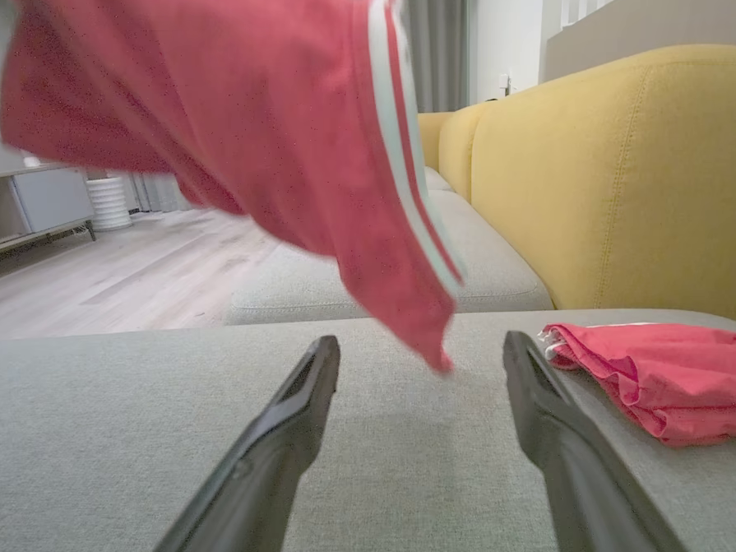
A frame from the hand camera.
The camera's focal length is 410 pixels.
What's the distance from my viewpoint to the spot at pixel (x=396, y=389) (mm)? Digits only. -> 326
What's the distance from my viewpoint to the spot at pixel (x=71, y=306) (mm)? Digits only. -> 1761
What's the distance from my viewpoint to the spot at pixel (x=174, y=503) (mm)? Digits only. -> 245
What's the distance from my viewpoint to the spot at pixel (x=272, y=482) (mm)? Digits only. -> 69
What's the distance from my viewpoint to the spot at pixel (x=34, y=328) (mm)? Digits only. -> 1575
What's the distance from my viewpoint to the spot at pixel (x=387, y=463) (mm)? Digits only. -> 252
